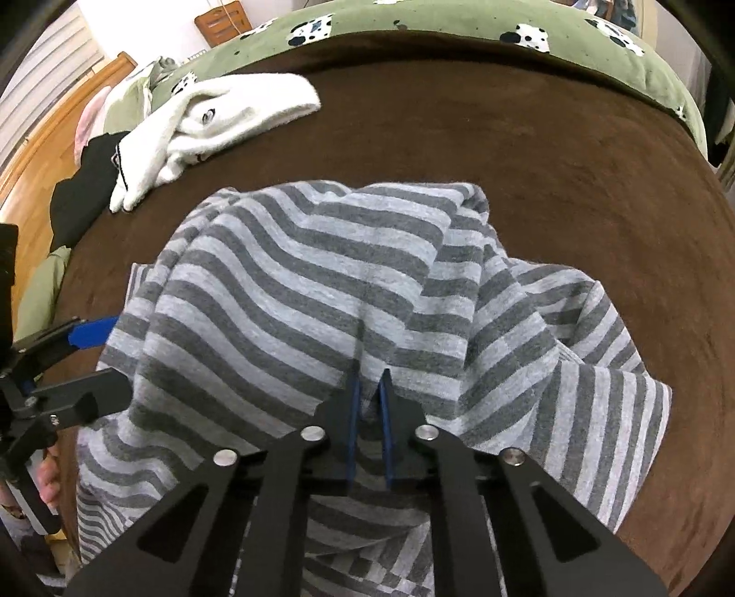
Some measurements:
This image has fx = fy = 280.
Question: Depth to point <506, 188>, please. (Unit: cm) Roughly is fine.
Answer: 20 cm

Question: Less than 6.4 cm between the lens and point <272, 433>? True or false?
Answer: false

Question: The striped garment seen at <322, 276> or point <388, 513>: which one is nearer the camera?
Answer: point <388, 513>

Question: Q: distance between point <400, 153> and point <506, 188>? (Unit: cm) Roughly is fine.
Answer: 11 cm

